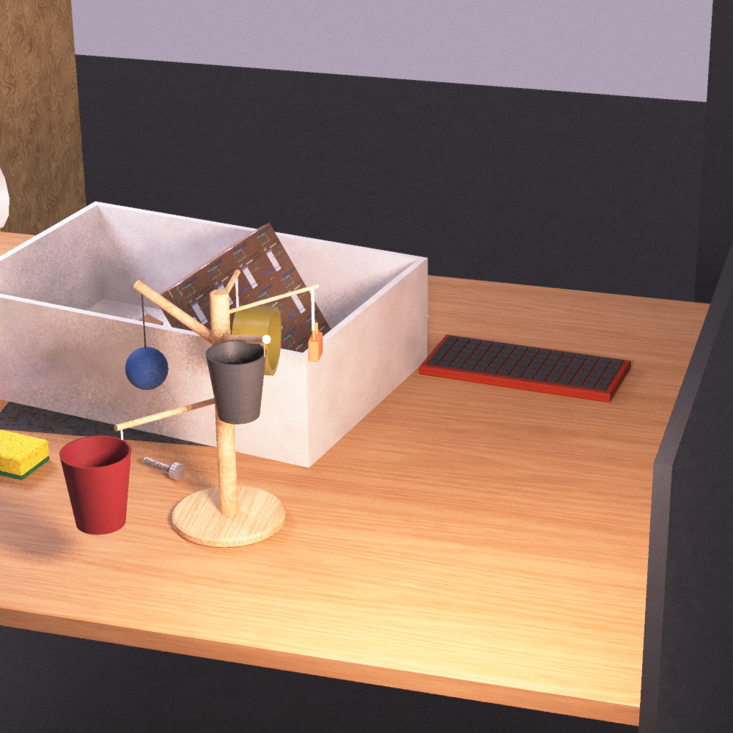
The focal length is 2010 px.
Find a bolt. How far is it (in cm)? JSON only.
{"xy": [172, 469], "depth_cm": 277.0}
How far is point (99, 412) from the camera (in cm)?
294.4
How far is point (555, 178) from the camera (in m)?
6.492
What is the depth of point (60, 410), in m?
2.976
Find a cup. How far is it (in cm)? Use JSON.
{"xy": [97, 481], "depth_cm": 244.1}
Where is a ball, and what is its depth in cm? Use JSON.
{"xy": [146, 368], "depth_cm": 261.7}
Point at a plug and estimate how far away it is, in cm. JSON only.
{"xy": [315, 345], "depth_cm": 258.0}
